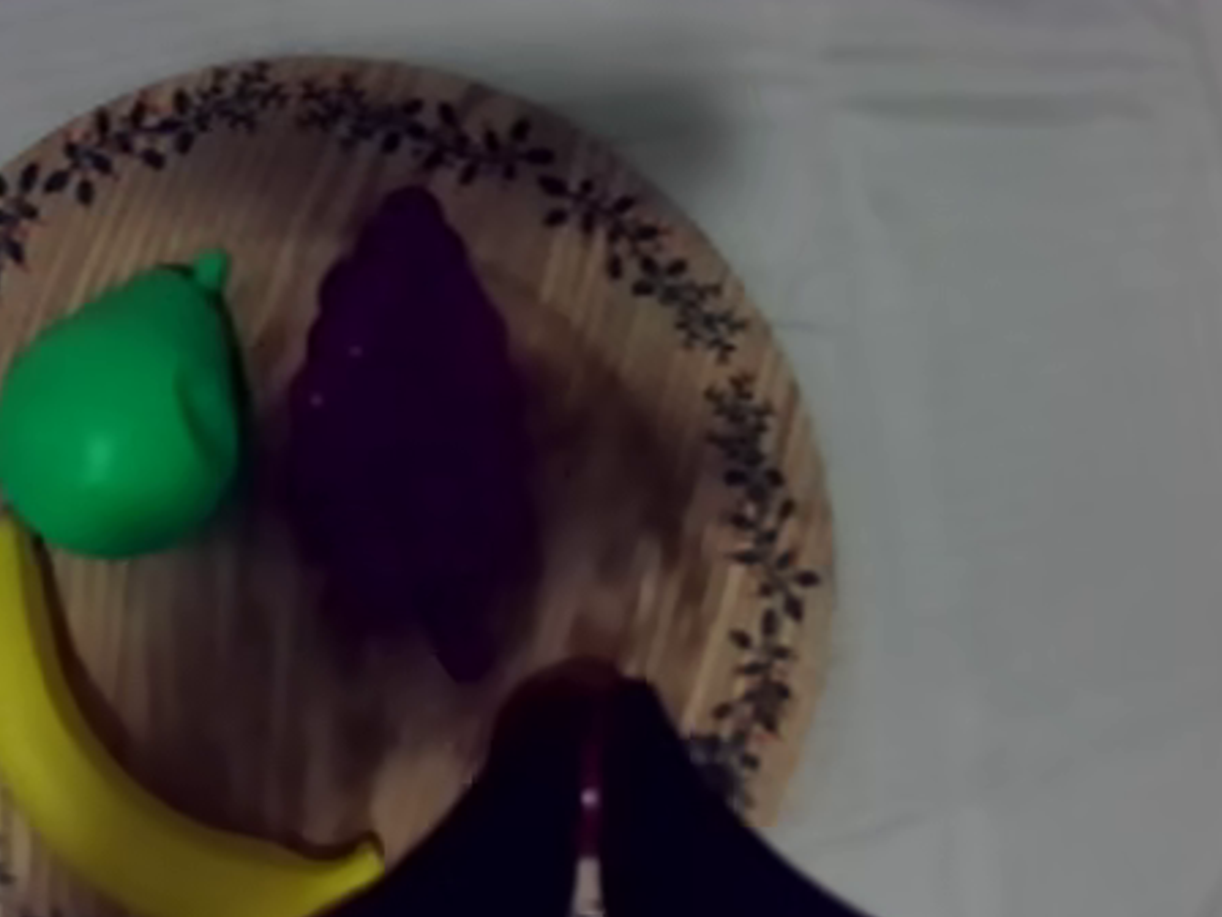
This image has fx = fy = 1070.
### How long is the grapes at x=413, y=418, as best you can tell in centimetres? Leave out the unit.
11.4

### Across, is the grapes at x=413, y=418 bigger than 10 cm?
no

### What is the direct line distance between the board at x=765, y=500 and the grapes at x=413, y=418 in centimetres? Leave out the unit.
11.4

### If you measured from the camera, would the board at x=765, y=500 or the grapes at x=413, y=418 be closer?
grapes

